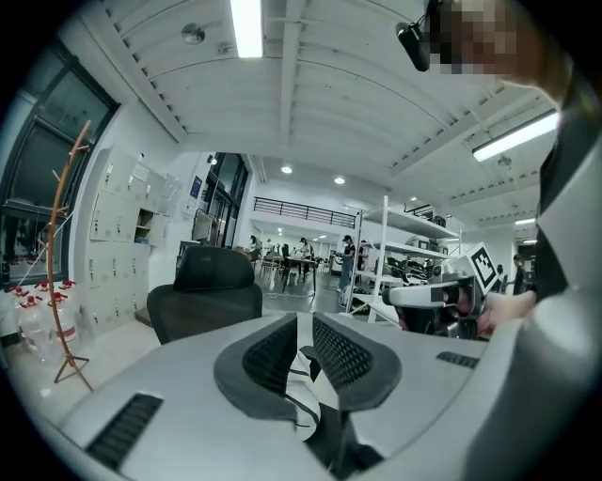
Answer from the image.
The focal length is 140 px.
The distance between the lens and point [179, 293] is 0.42 metres.
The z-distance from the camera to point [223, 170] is 4.17 metres.
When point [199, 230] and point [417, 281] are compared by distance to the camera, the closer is point [417, 281].
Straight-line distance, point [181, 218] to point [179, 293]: 2.82 metres.
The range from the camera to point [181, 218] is 2.33 metres.
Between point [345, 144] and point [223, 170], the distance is 4.12 metres.
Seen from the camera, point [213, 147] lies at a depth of 1.90 metres.
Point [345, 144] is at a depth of 1.93 metres.
